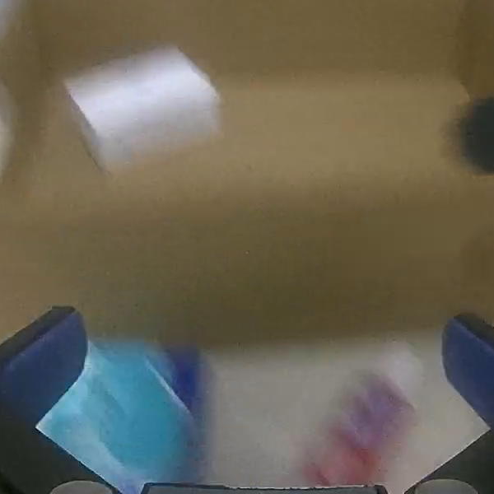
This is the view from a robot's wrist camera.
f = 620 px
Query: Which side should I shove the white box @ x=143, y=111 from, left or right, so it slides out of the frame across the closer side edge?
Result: right
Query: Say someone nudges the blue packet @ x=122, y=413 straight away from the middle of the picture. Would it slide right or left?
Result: left
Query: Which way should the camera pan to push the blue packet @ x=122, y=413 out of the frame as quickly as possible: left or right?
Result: right
